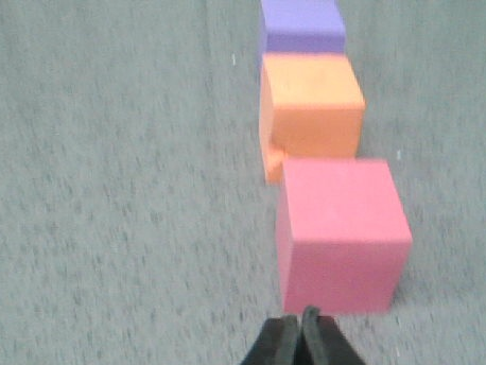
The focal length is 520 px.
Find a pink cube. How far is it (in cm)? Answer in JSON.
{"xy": [343, 232], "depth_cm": 24.8}
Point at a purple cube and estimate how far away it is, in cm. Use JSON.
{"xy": [293, 25], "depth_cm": 39.4}
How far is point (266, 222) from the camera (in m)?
0.334
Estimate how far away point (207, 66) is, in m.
0.462
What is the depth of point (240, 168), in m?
0.369
